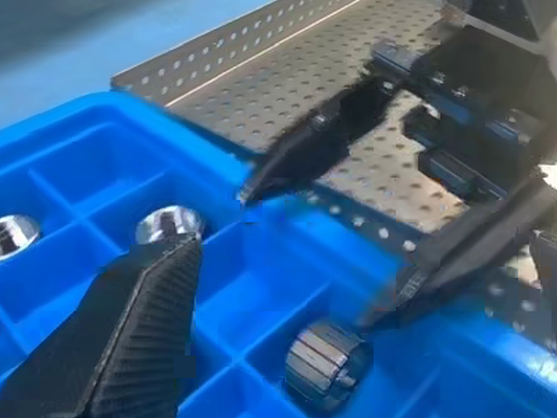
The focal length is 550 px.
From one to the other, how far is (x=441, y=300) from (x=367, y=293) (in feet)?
0.138

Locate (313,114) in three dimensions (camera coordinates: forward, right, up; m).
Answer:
(0.205, 0.013, 0.035)

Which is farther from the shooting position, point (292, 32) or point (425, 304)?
point (292, 32)

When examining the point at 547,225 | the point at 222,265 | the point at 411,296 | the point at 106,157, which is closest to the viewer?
the point at 411,296

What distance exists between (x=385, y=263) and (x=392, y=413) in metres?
0.058

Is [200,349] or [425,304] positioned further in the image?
[200,349]

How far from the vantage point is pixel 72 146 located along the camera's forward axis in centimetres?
29.6

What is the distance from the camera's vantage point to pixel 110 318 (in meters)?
0.072

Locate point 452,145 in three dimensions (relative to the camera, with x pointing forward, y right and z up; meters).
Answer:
(0.198, 0.064, 0.024)

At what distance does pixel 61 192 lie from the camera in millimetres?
294

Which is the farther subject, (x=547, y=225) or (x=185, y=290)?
(x=547, y=225)

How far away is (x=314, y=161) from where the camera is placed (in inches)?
8.23

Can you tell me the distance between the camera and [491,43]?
184mm

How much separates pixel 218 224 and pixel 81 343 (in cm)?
19.5

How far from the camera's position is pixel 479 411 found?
7.33 inches

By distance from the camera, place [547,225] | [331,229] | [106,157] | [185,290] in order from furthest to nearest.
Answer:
[106,157]
[331,229]
[547,225]
[185,290]

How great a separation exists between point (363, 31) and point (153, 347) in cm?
46.9

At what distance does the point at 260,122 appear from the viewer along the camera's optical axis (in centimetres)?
39.0

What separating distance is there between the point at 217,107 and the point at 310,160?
21.7cm

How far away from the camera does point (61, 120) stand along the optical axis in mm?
291

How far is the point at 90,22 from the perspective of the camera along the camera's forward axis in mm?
520

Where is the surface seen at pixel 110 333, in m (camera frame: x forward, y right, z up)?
(0.069, -0.021, -0.016)

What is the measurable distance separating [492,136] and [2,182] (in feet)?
0.759
